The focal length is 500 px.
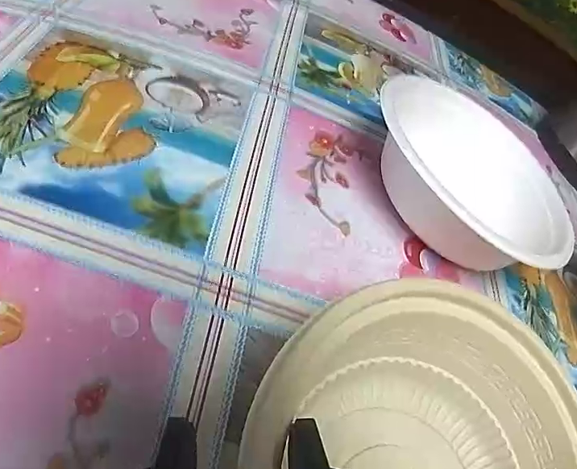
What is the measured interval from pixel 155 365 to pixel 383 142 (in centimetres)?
19.9

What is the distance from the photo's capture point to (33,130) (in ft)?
0.628

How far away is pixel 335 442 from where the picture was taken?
0.151 meters

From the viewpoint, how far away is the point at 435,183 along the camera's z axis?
203mm

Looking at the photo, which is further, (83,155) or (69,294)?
(83,155)

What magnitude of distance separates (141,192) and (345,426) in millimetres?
119

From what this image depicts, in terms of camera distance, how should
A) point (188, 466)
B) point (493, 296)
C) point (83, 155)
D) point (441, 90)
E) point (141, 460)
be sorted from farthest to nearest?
point (441, 90)
point (493, 296)
point (83, 155)
point (141, 460)
point (188, 466)

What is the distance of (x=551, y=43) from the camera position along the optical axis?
1.075 metres

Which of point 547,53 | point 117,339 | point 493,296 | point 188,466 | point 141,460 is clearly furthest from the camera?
point 547,53

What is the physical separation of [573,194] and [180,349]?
1.291 feet

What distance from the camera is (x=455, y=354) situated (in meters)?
0.166

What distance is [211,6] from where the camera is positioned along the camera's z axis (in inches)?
12.67

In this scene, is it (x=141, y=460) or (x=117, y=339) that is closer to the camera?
(x=141, y=460)

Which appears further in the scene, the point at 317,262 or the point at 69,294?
the point at 317,262

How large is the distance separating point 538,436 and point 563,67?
49.85 inches

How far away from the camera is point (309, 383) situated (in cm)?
12.6

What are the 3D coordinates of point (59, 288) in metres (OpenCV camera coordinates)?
(-0.077, 0.017, 0.154)

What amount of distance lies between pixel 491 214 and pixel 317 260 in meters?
0.130

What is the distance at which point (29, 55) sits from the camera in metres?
0.221

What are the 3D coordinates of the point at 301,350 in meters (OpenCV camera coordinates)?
(0.004, 0.030, 0.127)

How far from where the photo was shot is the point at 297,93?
11.36 inches

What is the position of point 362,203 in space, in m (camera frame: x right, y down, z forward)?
(0.037, -0.016, 0.248)

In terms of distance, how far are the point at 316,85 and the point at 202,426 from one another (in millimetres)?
226
